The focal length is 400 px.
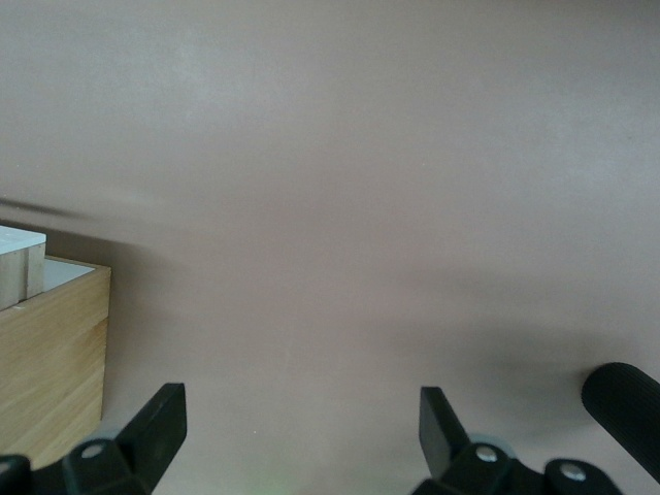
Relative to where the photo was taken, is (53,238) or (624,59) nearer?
(624,59)

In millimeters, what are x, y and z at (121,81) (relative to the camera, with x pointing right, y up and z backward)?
(-269, 213, -503)

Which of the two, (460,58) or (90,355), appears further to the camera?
(90,355)

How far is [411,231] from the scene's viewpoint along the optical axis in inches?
21.18

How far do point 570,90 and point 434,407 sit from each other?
0.515 meters

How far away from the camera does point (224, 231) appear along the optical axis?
543 mm

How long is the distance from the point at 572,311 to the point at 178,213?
564 millimetres

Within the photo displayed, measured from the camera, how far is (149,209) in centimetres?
53.9

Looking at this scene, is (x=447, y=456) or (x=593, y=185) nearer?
(x=447, y=456)

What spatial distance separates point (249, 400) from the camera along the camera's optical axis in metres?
0.602

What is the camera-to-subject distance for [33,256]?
1.366 feet

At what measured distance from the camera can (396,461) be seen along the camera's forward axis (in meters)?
0.620

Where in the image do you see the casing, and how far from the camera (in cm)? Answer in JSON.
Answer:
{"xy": [52, 351], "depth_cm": 46.2}

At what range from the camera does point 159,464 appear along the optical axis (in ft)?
0.417

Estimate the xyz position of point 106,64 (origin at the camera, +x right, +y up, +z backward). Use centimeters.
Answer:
(-28.5, 23.3, -49.8)

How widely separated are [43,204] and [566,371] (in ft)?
2.547

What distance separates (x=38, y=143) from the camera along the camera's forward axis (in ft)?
1.713

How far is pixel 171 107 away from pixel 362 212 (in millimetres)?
281
